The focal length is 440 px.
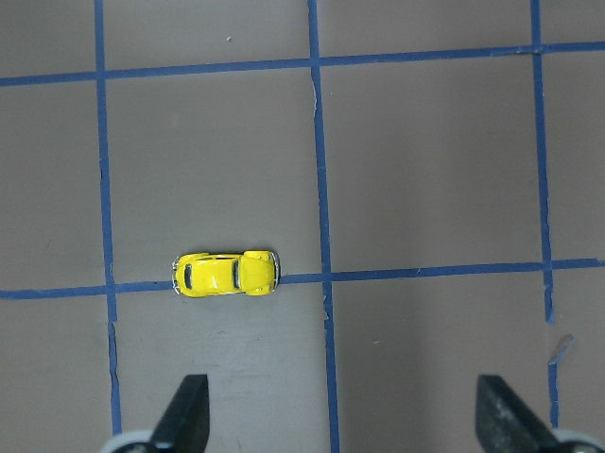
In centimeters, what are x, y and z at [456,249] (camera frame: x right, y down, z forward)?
(16.6, 2.4, 48.2)

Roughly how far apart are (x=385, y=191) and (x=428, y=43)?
6.67 inches

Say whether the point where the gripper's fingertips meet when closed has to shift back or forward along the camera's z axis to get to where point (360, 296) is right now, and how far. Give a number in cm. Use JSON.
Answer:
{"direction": "forward", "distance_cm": 32.4}

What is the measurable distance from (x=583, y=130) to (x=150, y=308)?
0.516 meters

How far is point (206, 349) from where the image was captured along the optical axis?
0.487 meters

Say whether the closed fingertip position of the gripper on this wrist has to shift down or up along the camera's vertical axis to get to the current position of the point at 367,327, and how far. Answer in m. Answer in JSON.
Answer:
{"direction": "down", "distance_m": 0.053}

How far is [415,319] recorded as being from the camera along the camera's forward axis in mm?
482

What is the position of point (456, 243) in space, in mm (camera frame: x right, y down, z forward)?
(166, 17, 482)

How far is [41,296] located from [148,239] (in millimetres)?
137

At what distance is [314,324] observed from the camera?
1.590 feet

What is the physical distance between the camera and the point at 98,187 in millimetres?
489

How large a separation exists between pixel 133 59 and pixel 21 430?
1.427 feet

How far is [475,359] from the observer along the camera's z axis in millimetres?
481

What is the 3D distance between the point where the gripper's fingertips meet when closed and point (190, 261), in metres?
0.329

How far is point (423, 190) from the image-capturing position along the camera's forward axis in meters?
0.483

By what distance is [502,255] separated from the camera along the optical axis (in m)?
0.481

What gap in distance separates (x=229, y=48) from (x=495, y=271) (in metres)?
0.383

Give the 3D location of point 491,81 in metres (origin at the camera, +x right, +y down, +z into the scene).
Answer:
(0.204, -0.161, 0.481)

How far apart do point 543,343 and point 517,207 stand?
0.502 feet

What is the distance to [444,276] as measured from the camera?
0.482m

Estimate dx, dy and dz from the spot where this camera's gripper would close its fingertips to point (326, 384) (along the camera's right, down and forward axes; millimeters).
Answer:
(11, 115, 324)

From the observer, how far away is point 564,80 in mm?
480
